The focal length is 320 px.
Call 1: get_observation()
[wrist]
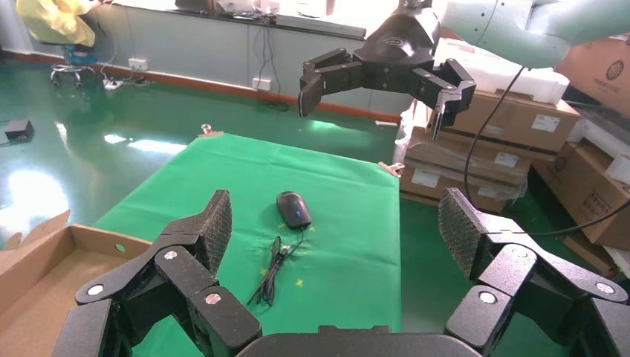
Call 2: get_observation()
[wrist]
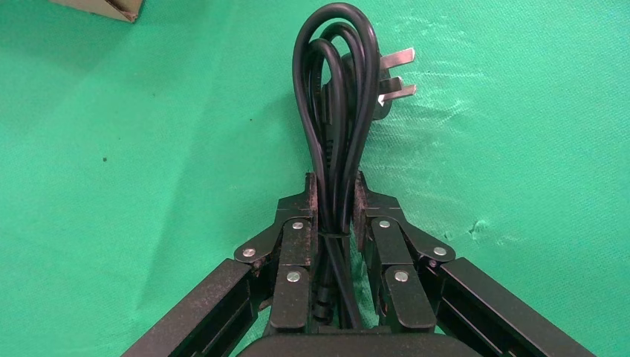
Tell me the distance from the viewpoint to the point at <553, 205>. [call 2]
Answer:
17 cm from the camera.
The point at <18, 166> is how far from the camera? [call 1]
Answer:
209 cm or so.
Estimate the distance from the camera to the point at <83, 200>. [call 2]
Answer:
About 21 cm.
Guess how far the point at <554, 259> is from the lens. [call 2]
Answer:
17 cm from the camera.
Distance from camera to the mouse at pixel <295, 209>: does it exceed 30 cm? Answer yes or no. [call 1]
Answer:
yes
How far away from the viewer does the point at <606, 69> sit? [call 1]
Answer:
186 cm, roughly.
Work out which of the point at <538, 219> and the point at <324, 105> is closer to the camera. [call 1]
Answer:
I'd say the point at <538, 219>.
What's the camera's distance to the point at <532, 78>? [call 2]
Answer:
Estimated at 17 cm.
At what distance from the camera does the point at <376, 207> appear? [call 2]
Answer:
I'd estimate 14 cm.
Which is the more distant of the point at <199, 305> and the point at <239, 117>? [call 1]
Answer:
It's the point at <239, 117>.
